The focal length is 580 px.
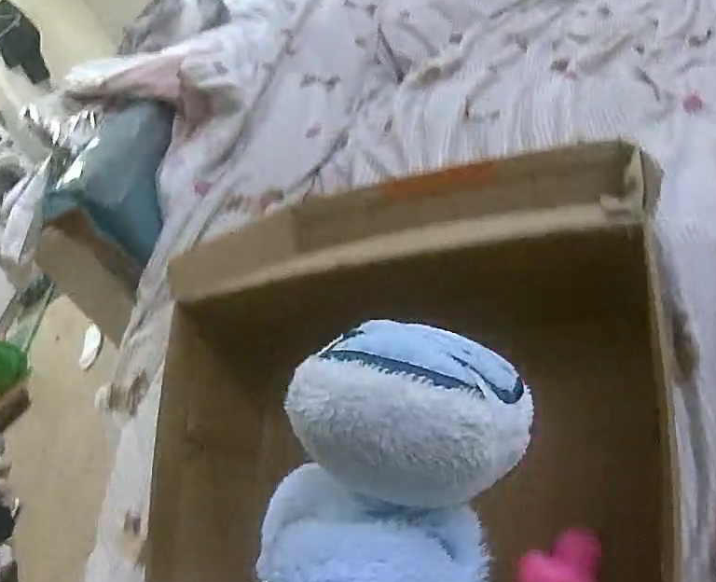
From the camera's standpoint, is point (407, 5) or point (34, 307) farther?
point (34, 307)

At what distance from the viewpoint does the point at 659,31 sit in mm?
742

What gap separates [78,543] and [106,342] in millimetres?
783

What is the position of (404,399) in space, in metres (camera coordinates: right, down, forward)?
(0.007, 0.017, 0.090)

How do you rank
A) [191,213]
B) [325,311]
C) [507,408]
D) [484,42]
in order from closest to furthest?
[507,408] → [325,311] → [191,213] → [484,42]

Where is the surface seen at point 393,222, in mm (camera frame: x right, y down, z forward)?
(30, -58, 482)

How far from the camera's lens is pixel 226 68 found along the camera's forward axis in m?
0.739

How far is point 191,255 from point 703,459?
356 mm

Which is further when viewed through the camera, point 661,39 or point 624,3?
point 624,3

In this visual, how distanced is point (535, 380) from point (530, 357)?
1.5 centimetres

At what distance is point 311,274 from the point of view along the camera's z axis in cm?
31.8

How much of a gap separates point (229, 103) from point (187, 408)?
52.7 centimetres

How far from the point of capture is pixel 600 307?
318 mm

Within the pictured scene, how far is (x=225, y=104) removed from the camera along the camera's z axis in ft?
2.472

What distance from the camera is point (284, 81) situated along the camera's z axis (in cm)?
88.9

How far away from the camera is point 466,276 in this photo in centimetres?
30.8

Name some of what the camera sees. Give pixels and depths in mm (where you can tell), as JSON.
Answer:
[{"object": "box", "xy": [658, 405]}, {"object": "blue plush toy", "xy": [388, 498], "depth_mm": 93}]

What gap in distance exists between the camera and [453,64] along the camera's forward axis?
836 mm
